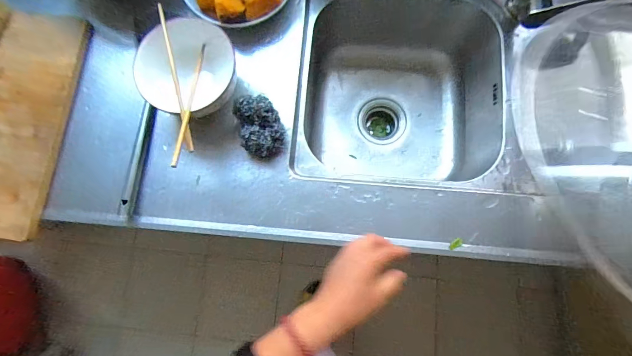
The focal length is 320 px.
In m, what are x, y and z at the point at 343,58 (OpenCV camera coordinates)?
(0.064, -0.278, 0.758)

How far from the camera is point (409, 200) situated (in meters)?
0.518

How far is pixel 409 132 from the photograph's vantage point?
29.44 inches

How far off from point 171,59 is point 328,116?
1.188ft

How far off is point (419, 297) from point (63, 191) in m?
1.145

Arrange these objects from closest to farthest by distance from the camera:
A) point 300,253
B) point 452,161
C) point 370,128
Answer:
point 452,161
point 370,128
point 300,253

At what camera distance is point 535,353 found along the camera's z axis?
1183mm

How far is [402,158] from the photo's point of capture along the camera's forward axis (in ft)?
2.406

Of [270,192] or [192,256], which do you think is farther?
[192,256]

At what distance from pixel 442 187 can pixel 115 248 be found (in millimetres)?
1450

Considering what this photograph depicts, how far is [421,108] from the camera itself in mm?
750

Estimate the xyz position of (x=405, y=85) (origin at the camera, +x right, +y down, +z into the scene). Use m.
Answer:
(0.209, -0.216, 0.764)

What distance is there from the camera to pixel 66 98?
0.564 m

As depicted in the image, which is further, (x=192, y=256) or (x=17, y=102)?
(x=192, y=256)

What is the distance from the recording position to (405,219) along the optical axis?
517mm

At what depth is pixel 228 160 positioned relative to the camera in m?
0.538

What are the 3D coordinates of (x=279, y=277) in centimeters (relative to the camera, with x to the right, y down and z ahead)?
(-15.0, 41.0, 132.6)

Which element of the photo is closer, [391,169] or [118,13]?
[118,13]

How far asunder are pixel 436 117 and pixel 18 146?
0.808m

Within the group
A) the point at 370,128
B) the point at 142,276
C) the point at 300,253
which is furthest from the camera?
the point at 142,276

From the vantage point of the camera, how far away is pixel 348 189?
52.3 cm

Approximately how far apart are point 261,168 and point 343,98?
1.069ft

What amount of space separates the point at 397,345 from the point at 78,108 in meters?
1.234
